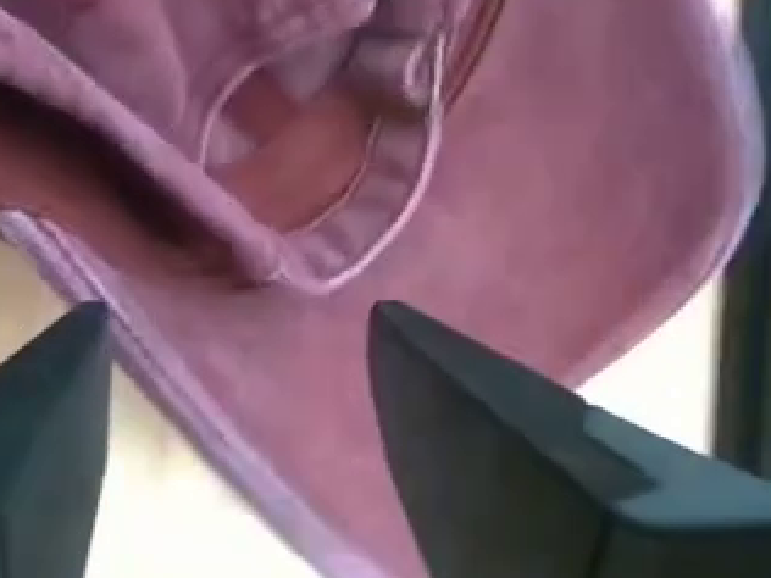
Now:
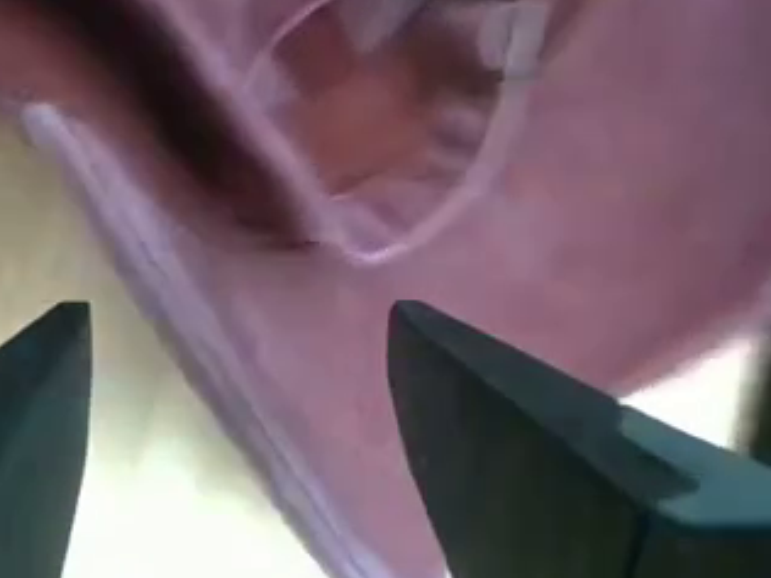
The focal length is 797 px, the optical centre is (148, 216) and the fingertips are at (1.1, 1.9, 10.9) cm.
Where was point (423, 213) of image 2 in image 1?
[373, 237]
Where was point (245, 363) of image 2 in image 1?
[220, 401]
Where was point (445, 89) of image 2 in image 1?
[380, 121]
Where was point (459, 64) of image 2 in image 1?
[390, 103]
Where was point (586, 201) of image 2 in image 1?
[523, 204]
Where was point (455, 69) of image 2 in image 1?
[386, 106]
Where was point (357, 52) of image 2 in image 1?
[296, 99]
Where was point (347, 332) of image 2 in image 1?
[314, 355]
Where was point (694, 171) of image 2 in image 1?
[616, 159]
